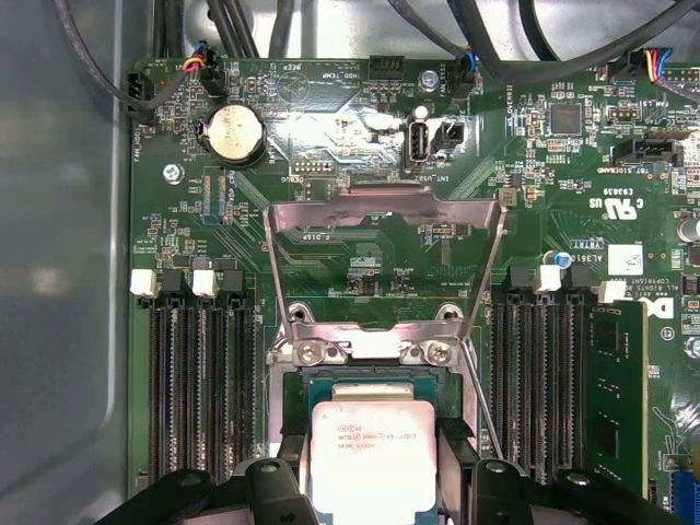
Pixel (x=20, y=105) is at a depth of one hundred eleven millimetres.
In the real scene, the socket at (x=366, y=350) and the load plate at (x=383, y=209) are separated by fifty-two millimetres, point to point.
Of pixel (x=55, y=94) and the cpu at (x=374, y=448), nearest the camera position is pixel (x=55, y=94).
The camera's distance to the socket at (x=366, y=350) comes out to one hundred fifty-six millimetres.
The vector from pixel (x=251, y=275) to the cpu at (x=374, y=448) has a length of seventy-six millimetres.
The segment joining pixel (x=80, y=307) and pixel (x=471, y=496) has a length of one hundred twenty-six millimetres.
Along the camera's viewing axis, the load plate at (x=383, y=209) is one hundred sixty millimetres out.
